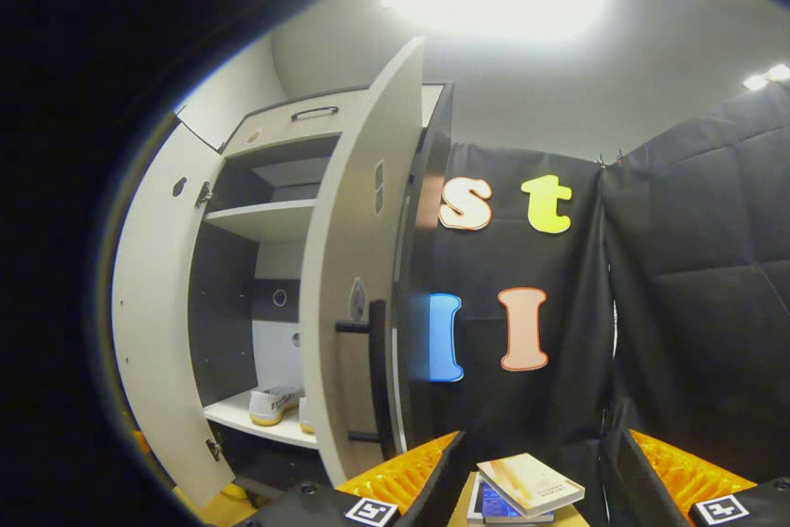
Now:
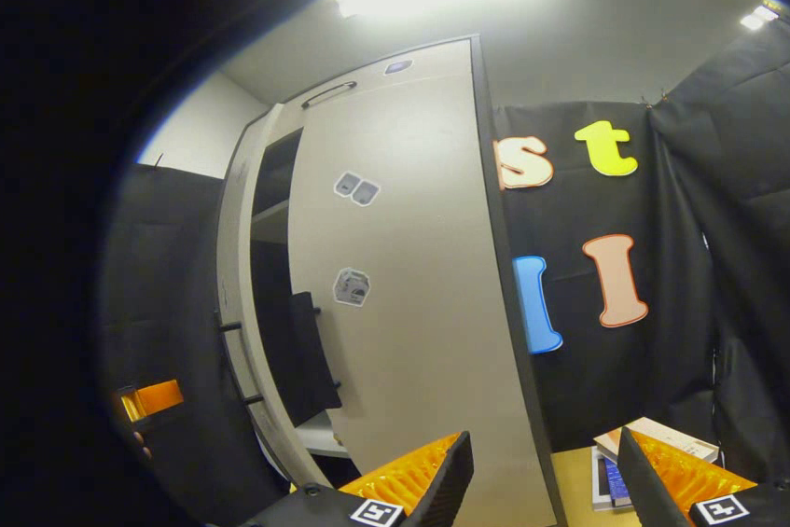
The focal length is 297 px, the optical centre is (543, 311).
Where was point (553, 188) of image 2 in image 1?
[486, 234]
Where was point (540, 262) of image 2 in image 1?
[456, 301]
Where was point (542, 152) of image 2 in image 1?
[486, 197]
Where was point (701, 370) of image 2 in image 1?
[590, 421]
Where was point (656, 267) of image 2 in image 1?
[565, 323]
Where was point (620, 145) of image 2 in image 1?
[560, 202]
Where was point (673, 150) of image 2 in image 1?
[608, 215]
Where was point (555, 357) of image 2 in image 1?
[453, 388]
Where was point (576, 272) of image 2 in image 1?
[488, 316]
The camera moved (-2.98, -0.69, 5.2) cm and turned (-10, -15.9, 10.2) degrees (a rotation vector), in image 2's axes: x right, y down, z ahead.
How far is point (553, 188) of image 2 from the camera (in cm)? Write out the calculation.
Match in image 1: (486, 234)
Lens distortion: too large to triangulate
Estimated depth ≈ 88.0 cm
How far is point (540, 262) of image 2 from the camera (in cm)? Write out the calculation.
Match in image 1: (456, 301)
Lens distortion: small
Without the rotation = (456, 301) rotated by (10, 15.9, -10.2) degrees = (535, 258)
Parallax in x = 535 − 540 = -5 px, too small to triangulate
Estimated depth ≈ 86.6 cm
